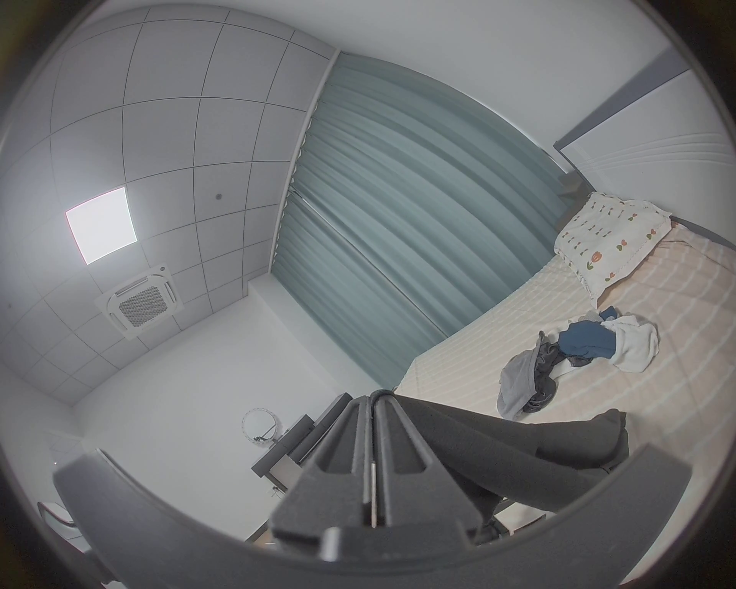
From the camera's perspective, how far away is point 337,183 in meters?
1.882

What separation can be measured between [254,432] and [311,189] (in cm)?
322.9

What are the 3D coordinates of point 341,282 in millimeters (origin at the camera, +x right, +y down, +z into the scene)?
(-327, -161, 2473)

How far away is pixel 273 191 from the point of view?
215.4 centimetres

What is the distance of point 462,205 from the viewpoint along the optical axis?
1.371 metres

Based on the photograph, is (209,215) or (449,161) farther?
(209,215)

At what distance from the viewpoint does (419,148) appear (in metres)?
1.340

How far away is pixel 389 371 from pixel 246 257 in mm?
2687

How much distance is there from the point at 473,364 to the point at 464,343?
1.040 feet

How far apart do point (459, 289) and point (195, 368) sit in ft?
11.774

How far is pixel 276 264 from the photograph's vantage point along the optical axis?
3181 millimetres

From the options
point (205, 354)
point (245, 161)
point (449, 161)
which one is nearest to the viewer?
point (449, 161)

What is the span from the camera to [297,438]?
6.839 feet

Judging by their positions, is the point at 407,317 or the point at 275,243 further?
the point at 275,243

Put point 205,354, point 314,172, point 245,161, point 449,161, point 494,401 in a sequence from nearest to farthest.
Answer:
point 494,401
point 449,161
point 245,161
point 314,172
point 205,354

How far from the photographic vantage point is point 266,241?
274.2cm

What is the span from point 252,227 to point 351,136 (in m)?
1.674

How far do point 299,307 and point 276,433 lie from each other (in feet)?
6.446

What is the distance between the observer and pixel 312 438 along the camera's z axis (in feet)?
7.092

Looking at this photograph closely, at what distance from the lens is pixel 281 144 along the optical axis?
1.714m

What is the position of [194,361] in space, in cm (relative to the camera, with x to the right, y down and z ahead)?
(-257.7, 99.5, 228.1)

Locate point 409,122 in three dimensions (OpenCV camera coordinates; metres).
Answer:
(0.342, -1.392, 1.274)

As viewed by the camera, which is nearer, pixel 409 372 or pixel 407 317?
pixel 409 372
